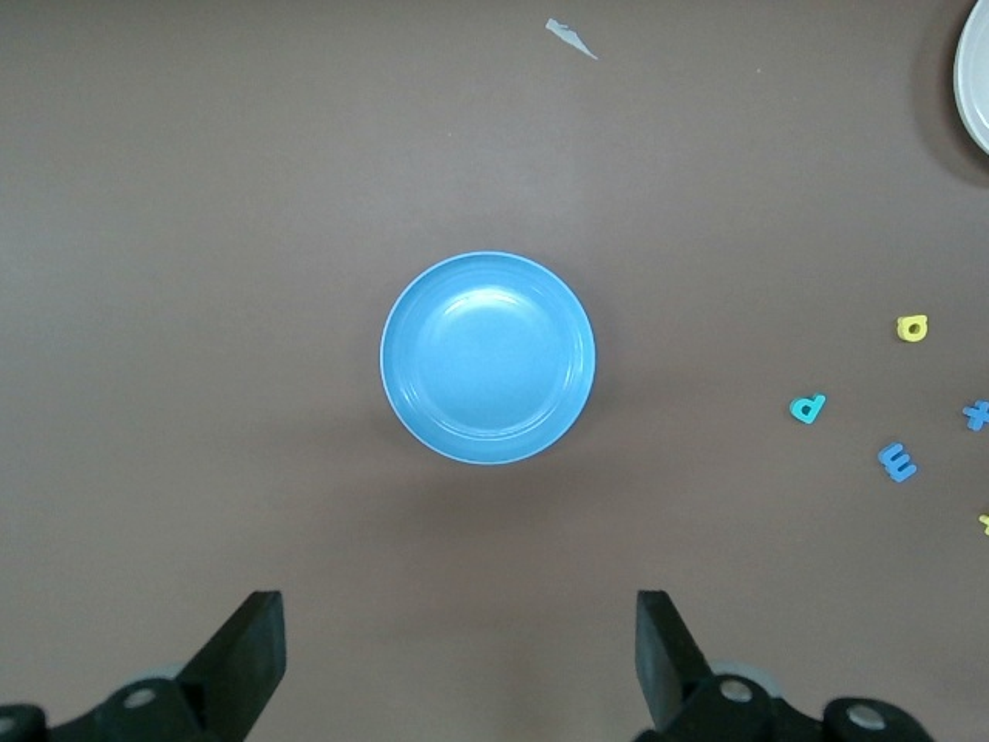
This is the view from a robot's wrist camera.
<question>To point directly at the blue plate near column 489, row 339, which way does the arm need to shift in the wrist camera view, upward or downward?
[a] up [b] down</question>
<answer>a</answer>
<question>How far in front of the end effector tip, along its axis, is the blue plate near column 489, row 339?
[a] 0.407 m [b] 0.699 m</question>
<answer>a</answer>
